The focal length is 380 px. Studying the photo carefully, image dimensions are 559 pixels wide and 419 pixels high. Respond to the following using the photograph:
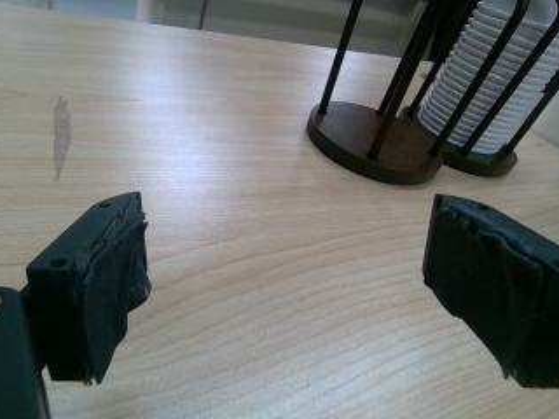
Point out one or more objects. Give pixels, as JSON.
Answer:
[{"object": "dark two-ring wire holder", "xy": [379, 131]}]

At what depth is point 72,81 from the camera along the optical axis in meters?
0.27

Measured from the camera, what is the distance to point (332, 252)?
0.20m

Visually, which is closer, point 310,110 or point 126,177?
point 126,177

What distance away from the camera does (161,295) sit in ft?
0.49

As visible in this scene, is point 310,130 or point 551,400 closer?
point 551,400

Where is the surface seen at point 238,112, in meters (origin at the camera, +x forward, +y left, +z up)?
(0.298, 0.033, 0.077)

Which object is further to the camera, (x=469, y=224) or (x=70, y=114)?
(x=70, y=114)

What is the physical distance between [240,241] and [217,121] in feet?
0.41

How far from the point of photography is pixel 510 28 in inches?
9.89

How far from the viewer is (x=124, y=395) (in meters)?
0.12

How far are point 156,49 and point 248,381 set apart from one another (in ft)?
1.07

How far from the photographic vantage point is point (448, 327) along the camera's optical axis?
0.18 metres

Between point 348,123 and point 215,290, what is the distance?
19.9 centimetres

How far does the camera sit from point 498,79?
295 millimetres

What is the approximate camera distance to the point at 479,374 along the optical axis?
0.542 feet

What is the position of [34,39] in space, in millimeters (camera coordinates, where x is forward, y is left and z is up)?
(302, 207, 144)

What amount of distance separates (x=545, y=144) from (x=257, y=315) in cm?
44.1
